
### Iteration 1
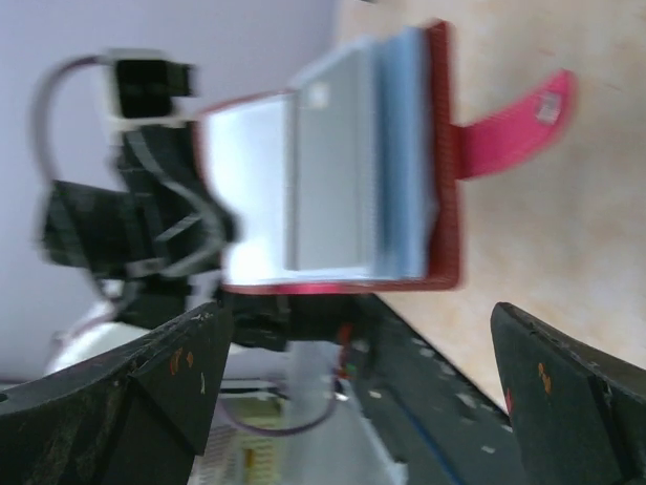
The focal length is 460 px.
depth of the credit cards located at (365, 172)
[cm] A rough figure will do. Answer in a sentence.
The credit cards located at (365, 172) sit about 18 cm away.
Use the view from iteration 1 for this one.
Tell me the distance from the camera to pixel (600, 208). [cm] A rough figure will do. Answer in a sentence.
Pixel (600, 208) sits about 20 cm away.

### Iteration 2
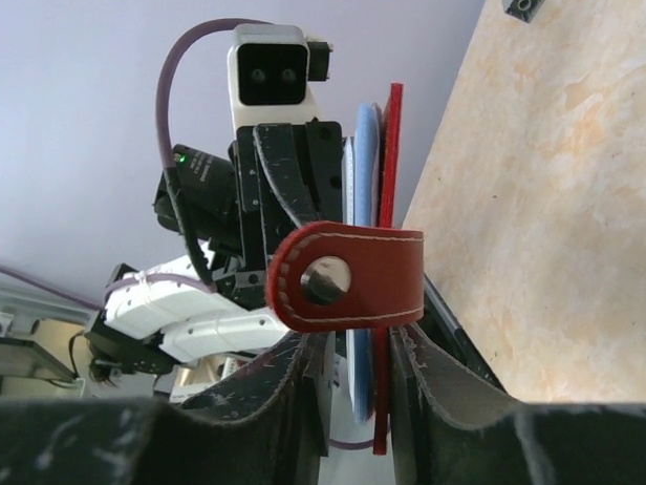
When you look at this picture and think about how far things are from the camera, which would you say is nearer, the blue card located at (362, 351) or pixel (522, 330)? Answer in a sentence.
The blue card located at (362, 351) is nearer.
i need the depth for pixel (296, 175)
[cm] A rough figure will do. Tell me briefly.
26 cm.
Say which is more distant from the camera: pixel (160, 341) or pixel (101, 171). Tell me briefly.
Farther: pixel (101, 171)

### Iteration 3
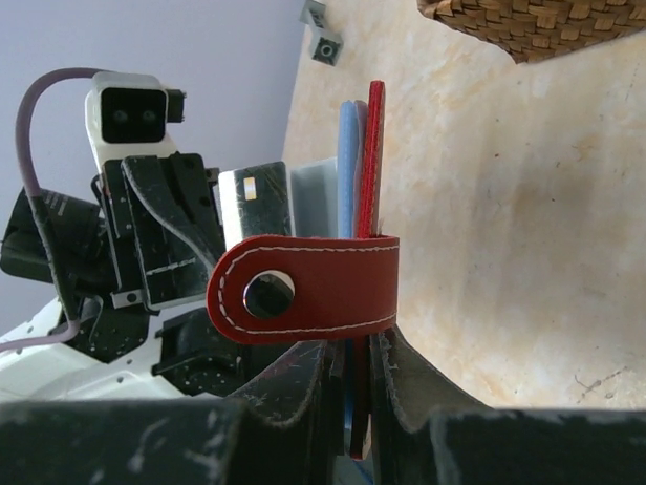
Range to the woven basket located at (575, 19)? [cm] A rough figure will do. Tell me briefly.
Close to 20 cm.

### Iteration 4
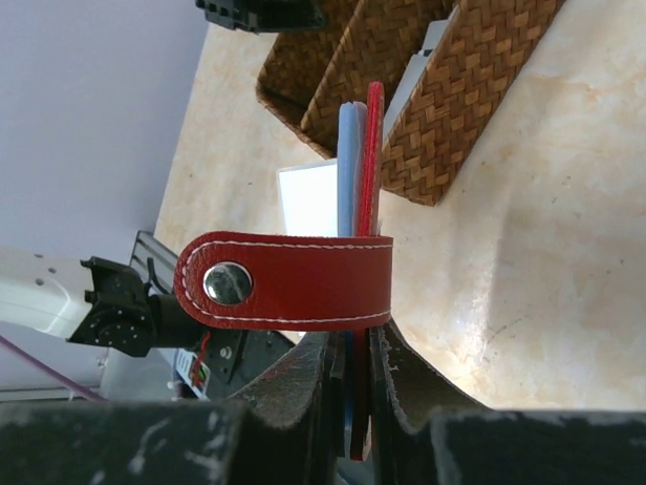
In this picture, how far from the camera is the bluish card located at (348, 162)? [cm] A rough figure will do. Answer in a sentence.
It's roughly 12 cm from the lens.
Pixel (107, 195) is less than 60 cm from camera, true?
No.
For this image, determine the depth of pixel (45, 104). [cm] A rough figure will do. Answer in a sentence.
It's roughly 69 cm from the lens.
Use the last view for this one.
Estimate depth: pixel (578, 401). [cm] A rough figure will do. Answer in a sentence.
I'd estimate 24 cm.
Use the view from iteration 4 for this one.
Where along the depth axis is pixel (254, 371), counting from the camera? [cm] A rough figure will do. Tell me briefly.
Close to 48 cm.

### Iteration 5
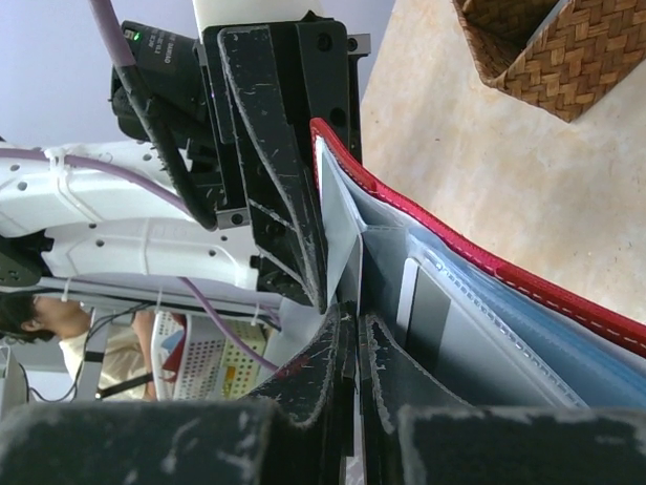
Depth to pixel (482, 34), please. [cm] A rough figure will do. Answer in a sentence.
Pixel (482, 34) sits about 34 cm away.
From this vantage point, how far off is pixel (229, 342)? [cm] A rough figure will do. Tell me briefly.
About 92 cm from the camera.
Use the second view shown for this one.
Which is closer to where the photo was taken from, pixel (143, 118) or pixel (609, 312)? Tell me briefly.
Should be pixel (609, 312).
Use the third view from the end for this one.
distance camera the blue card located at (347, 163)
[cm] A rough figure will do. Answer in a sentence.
The depth is 12 cm.
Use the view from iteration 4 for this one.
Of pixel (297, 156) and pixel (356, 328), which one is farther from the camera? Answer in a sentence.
My answer is pixel (297, 156).
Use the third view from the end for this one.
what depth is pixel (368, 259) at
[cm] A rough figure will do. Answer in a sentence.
The camera is 11 cm from pixel (368, 259).
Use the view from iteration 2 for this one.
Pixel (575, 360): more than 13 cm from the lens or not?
Yes.
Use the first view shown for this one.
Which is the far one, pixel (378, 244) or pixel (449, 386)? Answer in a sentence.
I think pixel (449, 386).
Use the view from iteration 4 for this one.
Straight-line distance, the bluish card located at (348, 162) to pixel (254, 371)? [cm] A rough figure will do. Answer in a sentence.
That's roughly 40 cm.
